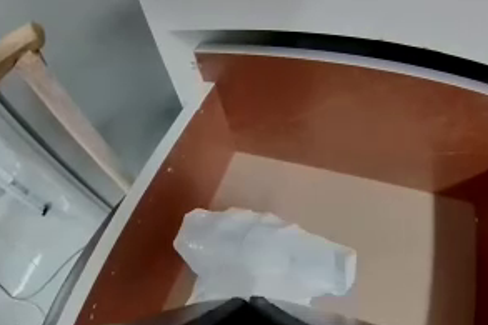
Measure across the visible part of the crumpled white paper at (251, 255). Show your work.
Real size ≈ 9.5 cm
Opposite edges: (180, 255), (355, 257)
Apparent size = √((355 - 180)² + (257 - 255)²) = 175 px
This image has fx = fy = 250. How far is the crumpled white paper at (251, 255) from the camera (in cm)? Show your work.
Depth = focal length · real size / apparent size = 250 · 9.5 / 175 = 13.6 cm
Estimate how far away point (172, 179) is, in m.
0.185
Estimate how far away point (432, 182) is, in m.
0.215
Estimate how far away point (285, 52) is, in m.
0.167
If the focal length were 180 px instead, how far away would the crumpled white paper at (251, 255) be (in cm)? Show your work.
Depth = focal length · real size / apparent size = 180 · 9.5 / 175 = 9.8 cm
